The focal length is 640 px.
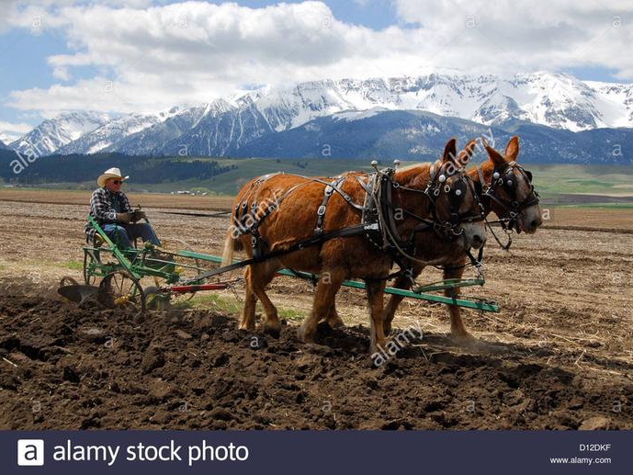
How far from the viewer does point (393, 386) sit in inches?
293

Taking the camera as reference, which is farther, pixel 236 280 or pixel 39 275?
pixel 39 275

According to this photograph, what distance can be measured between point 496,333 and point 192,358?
16.6 ft

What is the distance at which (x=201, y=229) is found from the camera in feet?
98.2

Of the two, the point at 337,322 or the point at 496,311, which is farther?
the point at 337,322

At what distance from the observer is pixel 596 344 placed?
382 inches

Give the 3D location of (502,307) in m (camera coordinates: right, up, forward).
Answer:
(3.55, -1.33, 12.30)

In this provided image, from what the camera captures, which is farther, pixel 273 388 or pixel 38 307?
pixel 38 307

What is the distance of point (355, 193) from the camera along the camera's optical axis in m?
8.62

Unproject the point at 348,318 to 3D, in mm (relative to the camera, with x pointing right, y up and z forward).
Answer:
(568, -1427, 11367)

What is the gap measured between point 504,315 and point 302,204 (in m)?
4.90

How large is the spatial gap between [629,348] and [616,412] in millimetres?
3245

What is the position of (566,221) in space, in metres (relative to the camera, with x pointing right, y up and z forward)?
(18.01, 1.13, 46.39)

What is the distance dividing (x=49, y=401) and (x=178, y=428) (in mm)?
1589

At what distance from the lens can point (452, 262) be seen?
9139 mm

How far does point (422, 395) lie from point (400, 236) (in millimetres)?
2103

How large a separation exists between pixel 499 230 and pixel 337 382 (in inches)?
1016

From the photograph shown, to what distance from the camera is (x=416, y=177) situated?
837 cm

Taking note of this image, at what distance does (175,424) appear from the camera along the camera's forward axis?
20.0ft

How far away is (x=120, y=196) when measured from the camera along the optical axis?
12167 millimetres

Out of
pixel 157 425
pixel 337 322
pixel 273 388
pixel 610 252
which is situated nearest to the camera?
pixel 157 425

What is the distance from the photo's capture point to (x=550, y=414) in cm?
661

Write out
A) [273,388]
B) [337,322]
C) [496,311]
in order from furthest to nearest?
[337,322], [496,311], [273,388]
